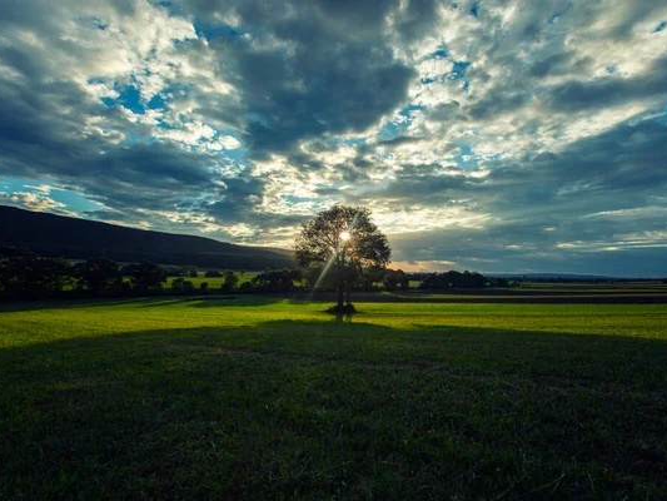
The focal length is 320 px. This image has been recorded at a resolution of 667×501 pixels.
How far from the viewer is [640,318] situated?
27.4 m

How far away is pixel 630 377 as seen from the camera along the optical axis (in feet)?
25.1

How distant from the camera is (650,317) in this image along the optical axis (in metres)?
29.0

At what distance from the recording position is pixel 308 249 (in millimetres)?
45741

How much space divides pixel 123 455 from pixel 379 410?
3.99m

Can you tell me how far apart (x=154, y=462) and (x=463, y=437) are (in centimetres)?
435

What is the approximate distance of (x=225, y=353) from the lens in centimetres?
1180

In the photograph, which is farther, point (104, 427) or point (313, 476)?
point (104, 427)

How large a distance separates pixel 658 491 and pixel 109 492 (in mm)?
6197

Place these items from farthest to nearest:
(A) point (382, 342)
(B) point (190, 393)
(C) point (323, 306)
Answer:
(C) point (323, 306), (A) point (382, 342), (B) point (190, 393)

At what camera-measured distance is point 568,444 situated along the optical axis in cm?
459

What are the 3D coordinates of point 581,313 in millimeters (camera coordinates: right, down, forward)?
(29687, 7640, 37382)

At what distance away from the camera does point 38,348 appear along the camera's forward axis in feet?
44.1

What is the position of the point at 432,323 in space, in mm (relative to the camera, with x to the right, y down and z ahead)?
(8784, 6521, 28198)

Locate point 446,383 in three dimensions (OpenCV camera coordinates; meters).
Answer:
(2.69, 3.19, 7.58)

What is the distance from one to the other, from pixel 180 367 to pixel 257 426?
5151 millimetres

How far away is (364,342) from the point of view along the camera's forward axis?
14922 millimetres

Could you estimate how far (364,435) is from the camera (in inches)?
197

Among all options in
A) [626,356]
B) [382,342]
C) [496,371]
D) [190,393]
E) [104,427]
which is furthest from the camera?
[382,342]

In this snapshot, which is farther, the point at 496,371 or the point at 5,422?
the point at 496,371

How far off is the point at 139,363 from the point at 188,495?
7529 mm

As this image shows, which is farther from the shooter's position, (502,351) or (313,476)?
(502,351)

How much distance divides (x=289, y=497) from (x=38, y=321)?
33.3 meters
